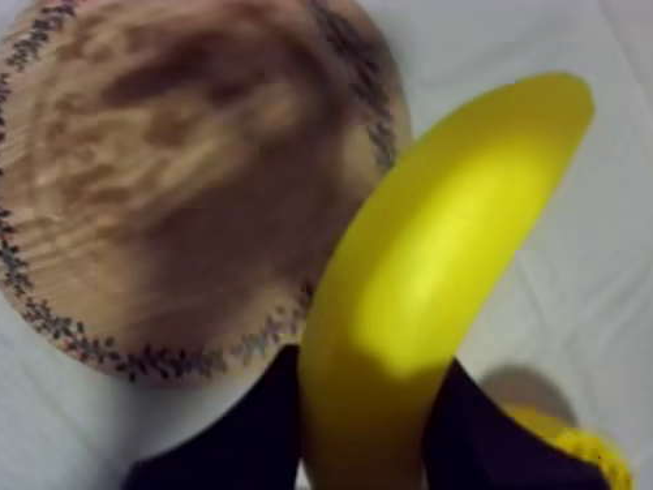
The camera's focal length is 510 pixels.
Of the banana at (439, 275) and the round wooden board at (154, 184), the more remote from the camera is the round wooden board.
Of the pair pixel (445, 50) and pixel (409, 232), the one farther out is pixel (445, 50).
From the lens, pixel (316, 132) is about 32.6 cm away.
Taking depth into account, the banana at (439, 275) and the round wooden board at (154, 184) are 26.5 cm apart.
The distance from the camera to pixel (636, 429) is 41.5 cm.
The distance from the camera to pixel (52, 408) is 31.3 cm.
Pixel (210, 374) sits 32.1 cm from the camera.
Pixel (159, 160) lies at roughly 31.3 cm from the camera.
